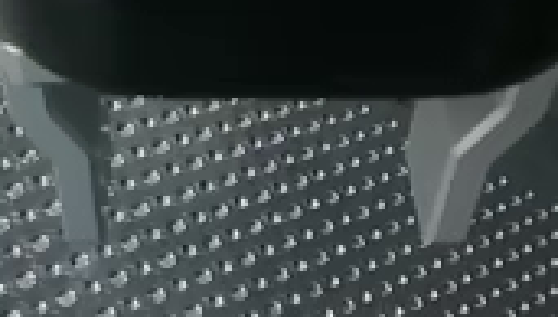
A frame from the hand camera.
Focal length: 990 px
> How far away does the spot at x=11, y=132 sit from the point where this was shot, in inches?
About 18.2 inches
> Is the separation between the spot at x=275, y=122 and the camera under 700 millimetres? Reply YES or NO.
YES
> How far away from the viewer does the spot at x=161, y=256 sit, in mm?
About 472 millimetres
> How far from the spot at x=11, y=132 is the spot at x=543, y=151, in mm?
About 348 millimetres
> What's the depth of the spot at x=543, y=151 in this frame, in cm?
About 64.9 centimetres
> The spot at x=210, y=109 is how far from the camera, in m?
About 0.531 metres
